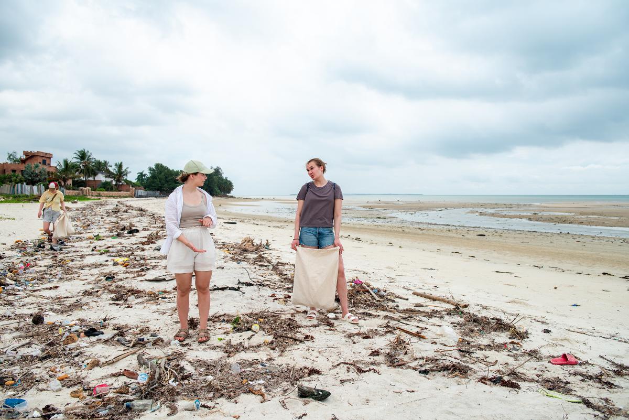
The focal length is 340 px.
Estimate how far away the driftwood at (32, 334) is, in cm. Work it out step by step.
Edge pixels: (13, 337), (46, 330)
Physical size ≈ 35.9 cm
Apparent size = sqrt((46 - 13)^2 + (337 - 330)^2) = 34 px
Depth = focal length * physical size / apparent size = 340 * 35.9 / 34 = 359.0 cm
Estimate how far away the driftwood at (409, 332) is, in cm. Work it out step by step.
Edge pixels: (396, 328), (426, 337)
Physical size ≈ 37.0 cm
Apparent size = sqrt((426 - 396)^2 + (337 - 328)^2) = 31 px
Depth = focal length * physical size / apparent size = 340 * 37.0 / 31 = 405.8 cm
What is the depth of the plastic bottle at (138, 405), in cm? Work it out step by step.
Edge pixels: (124, 405), (152, 405)
Physical size ≈ 20.7 cm
Apparent size = 152 - 124 = 28 px
Depth = focal length * physical size / apparent size = 340 * 20.7 / 28 = 251.4 cm
